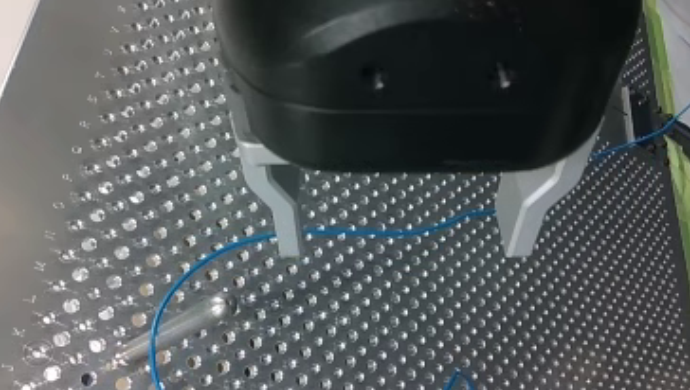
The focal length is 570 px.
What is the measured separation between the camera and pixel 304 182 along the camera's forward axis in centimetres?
47.2

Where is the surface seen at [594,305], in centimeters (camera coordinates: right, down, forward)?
(27.7, 12.3, 63.0)

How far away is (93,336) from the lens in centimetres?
34.9

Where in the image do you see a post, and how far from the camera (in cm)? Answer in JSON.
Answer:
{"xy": [179, 322], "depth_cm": 27.3}

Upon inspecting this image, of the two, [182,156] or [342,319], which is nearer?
[182,156]

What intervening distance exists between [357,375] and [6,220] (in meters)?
0.262

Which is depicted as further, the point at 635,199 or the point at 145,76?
the point at 635,199

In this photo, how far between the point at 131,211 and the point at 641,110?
0.734 m

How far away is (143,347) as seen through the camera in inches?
13.11

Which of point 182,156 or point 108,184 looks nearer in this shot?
point 108,184

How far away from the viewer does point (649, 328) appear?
0.674 m

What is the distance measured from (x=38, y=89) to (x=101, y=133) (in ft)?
0.148

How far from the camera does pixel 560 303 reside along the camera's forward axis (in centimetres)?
59.8

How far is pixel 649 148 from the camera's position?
0.813 m

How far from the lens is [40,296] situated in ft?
1.120

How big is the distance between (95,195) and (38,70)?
0.090 meters

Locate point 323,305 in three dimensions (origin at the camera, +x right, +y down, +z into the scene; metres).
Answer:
(-0.017, 0.086, 0.442)

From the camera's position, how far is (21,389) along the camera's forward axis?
320mm
